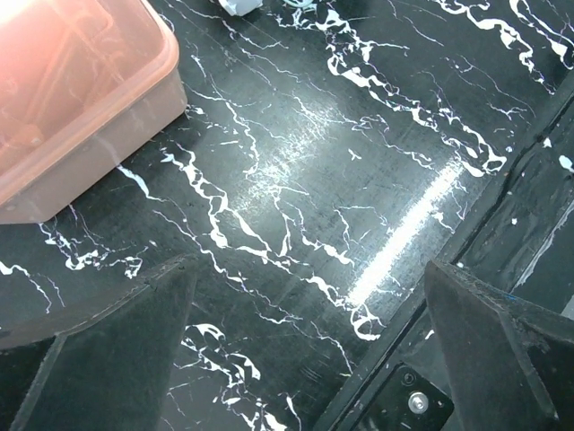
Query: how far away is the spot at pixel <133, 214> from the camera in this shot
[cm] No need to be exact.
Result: 39 centimeters.
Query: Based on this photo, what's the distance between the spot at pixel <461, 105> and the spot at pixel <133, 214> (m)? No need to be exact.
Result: 0.36 meters.
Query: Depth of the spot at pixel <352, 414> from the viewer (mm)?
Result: 371 millimeters.
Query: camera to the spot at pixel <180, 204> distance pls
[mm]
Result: 391 millimeters.
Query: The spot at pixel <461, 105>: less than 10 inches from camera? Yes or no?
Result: No.
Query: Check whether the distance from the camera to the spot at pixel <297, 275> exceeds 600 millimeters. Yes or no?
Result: No.
